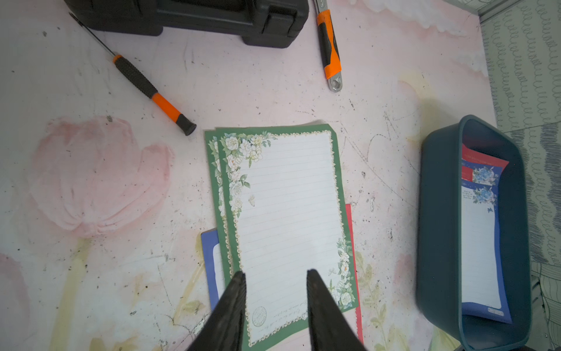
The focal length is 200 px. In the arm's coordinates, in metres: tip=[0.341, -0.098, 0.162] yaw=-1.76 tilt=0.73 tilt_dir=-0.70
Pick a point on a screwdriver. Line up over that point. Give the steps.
Screwdriver: at (127, 68)
Spot straight below the gripper: (226, 236)
Gap right in the image ≈ -0.105 m
Gap up in the image ≈ 0.158 m
Image right, in the arm's axes = (cos(yaw), sin(yaw)) = (cos(-1.76), sin(-1.76)) = (-0.188, -0.982)
Image up, in the arm's axes = (-sin(yaw), cos(yaw)) = (0.982, -0.188)
Move = gap right × image right + gap up × image up = -0.105 × (-0.188, -0.982) + 0.158 × (0.982, -0.188) = (0.175, 0.073) m
New position = tip + move = (0.341, -0.098) + (0.175, 0.073) = (0.516, -0.025) m
Distance to move = √(0.175² + 0.073²) = 0.190 m
Lined up before the move (within 0.02 m)? 0.190 ≥ 0.02, so no
